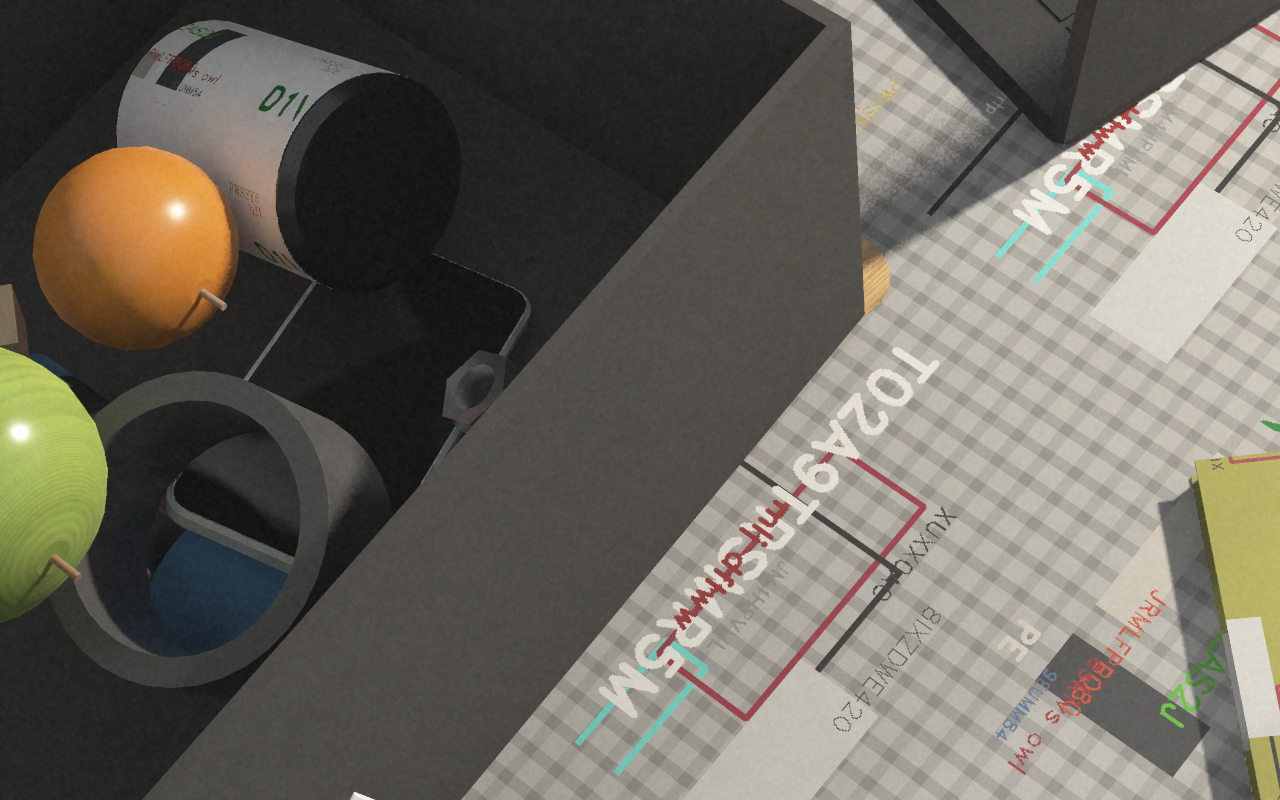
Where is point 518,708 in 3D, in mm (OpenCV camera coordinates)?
(-39, 99, 769)

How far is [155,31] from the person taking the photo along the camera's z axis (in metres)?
0.92

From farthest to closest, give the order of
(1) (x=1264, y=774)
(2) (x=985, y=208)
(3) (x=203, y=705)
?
(2) (x=985, y=208) > (3) (x=203, y=705) > (1) (x=1264, y=774)

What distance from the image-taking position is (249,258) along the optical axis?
873mm

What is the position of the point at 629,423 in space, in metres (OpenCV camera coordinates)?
(-0.003, 0.007, 0.716)

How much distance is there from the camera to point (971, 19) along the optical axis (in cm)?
87.7

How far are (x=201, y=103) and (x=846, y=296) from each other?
226 mm

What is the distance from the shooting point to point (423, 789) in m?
0.74

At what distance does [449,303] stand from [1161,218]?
252 millimetres

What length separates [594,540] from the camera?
0.74 meters

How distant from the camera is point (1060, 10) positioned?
874 millimetres

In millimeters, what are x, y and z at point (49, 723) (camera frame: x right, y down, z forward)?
(-196, 107, 796)

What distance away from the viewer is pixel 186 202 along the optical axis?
75.8 centimetres

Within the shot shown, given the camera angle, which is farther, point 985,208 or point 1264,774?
point 985,208

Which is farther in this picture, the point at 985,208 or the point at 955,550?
the point at 985,208

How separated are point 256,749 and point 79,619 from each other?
105 mm

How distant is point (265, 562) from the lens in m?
0.75

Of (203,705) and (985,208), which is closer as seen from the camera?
(203,705)

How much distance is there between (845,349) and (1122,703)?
15.7 cm

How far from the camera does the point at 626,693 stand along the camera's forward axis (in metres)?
0.78

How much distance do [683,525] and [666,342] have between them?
114mm

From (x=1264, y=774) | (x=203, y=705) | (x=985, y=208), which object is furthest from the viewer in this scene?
(x=985, y=208)

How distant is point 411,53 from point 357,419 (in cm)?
18.0
